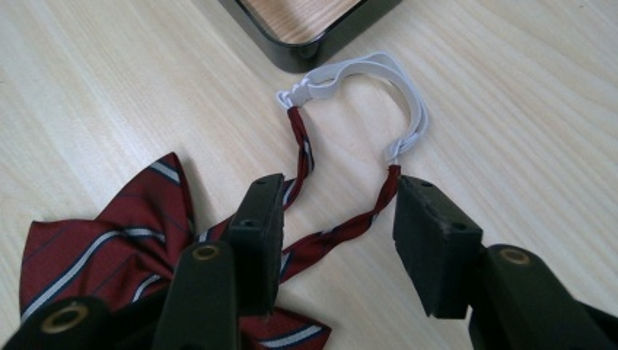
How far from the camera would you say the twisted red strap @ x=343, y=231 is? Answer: around 16.3 centimetres
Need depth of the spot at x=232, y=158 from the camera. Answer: around 17.1 centimetres
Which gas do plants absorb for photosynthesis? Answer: Carbon dioxide
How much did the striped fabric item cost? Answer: I can't tell its price from the photo.
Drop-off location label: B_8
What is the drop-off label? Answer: B_8
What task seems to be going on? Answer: The gripper seems to be reaching for a striped fabric item with an elastic band.
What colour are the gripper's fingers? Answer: The gripper's fingers are black.
